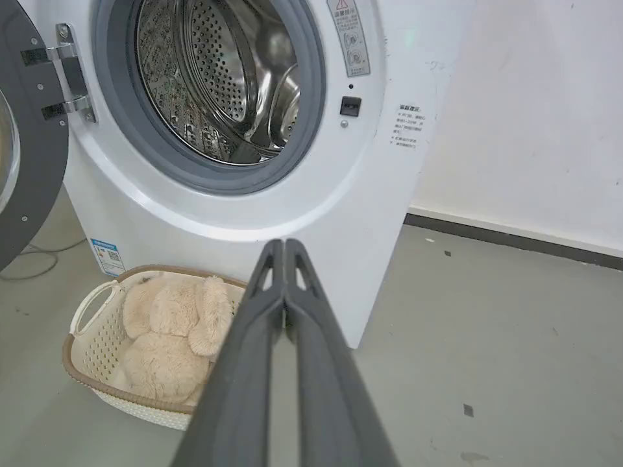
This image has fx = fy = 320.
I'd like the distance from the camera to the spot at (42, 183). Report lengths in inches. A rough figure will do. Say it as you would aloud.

Seventeen inches.

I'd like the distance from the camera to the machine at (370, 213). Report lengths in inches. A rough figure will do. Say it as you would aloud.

Seventeen inches.

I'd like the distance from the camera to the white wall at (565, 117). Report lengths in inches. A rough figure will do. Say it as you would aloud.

Thirty inches.

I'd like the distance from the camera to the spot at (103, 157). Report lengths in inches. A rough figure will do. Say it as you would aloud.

Twenty inches.

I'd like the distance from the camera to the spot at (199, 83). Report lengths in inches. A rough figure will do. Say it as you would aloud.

Twenty-nine inches.

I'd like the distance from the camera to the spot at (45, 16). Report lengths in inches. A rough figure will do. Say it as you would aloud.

Fifteen inches.

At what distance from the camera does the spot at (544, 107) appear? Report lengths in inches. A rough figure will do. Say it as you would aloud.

Thirty inches.

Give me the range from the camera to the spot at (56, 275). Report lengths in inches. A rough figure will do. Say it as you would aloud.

Twenty-nine inches.

